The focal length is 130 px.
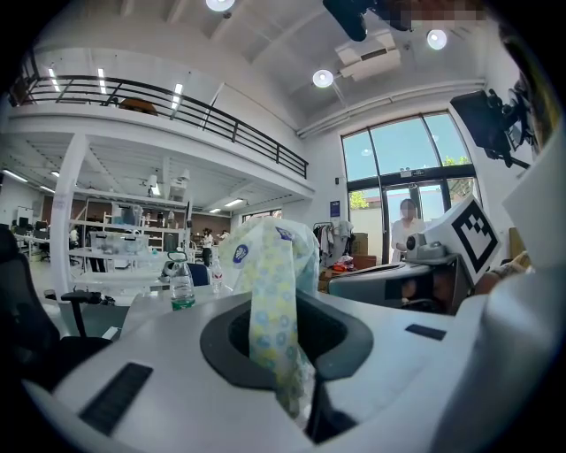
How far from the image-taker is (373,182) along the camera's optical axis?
3019 millimetres

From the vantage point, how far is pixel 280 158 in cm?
348.3

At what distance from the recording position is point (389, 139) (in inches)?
106.68

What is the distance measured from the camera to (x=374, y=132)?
9.801 ft

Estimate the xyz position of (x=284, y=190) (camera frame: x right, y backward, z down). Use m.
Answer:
(0.048, -3.414, -0.878)

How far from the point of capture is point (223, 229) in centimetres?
658.6

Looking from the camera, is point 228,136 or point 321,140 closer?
point 228,136

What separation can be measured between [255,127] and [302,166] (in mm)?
1899

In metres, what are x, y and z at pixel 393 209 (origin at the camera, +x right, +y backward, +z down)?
(2.737, -2.710, -0.369)

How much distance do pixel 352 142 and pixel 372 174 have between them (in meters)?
1.304

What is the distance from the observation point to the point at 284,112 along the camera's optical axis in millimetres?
3512

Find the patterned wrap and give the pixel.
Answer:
(271,291)

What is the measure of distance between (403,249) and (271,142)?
3.619 metres

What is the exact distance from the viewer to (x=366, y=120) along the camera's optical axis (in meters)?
2.887

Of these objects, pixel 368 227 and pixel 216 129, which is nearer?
pixel 216 129

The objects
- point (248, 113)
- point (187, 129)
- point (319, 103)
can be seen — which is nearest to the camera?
point (187, 129)

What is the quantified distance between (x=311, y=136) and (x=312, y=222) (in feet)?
10.116

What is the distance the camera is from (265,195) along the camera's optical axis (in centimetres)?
450.1
